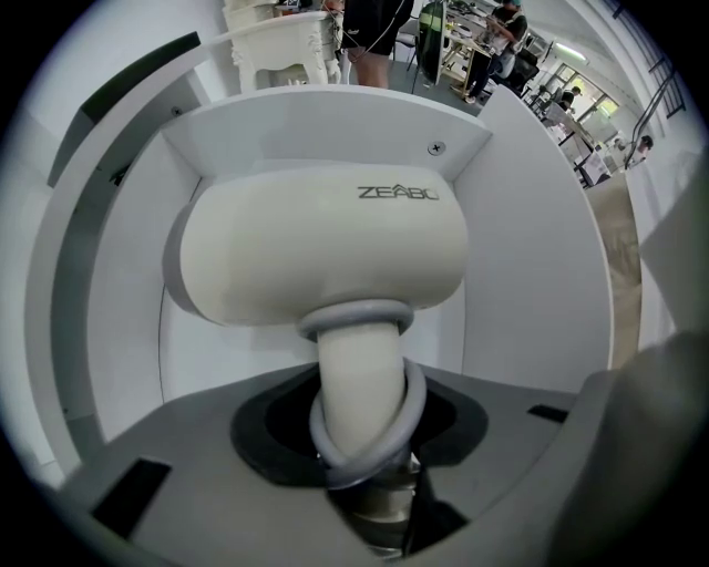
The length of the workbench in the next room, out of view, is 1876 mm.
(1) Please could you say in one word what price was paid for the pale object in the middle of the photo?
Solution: Unknown
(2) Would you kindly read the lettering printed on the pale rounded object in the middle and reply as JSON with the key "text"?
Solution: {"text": "ZEABO"}
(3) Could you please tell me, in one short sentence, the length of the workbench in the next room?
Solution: The workbench in the next room is 1876 mm long.
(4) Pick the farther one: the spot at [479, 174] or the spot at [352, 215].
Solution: spot at [479, 174]
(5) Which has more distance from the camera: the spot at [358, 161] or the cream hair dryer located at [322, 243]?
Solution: spot at [358, 161]
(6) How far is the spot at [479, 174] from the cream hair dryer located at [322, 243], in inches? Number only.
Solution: 5.6
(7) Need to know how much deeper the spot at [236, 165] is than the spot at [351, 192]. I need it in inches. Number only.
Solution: 2.7
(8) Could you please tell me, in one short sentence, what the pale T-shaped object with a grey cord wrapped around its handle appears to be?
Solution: It appears to be a hair dryer.
